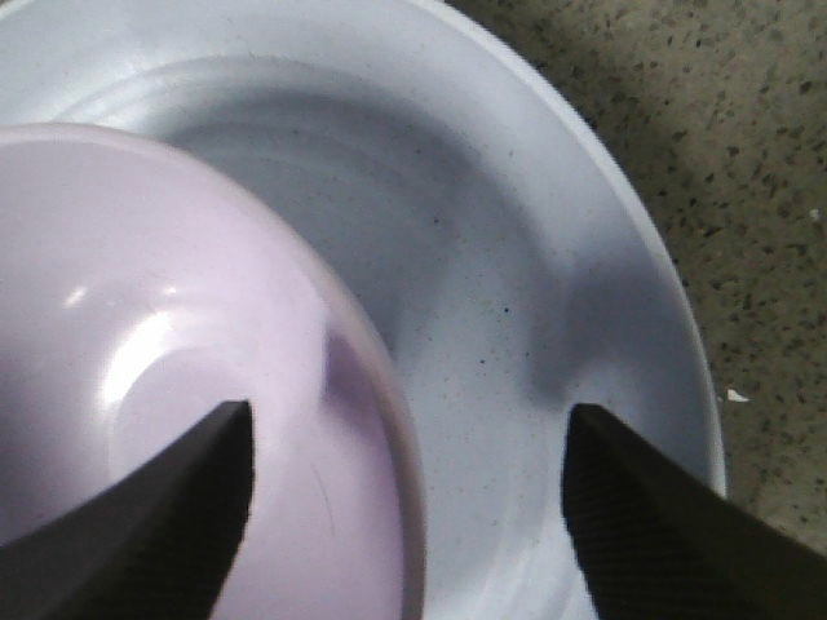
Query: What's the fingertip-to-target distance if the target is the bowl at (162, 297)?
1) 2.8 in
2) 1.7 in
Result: 1
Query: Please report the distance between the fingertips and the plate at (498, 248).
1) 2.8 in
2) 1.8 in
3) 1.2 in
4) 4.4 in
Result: 2
